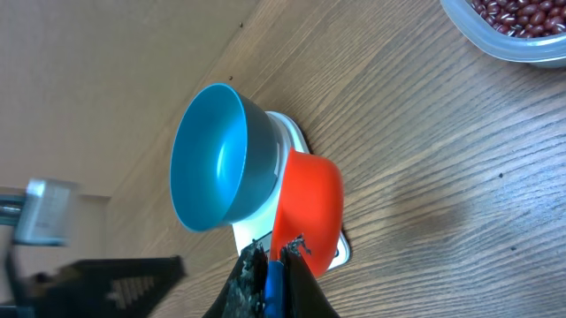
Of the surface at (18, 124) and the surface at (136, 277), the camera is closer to the surface at (136, 277).
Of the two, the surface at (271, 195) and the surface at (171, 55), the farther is the surface at (171, 55).
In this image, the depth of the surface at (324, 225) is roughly 12 centimetres.
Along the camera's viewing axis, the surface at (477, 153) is 22 centimetres out.
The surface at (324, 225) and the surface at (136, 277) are 17 centimetres apart.
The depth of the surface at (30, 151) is 65 centimetres.
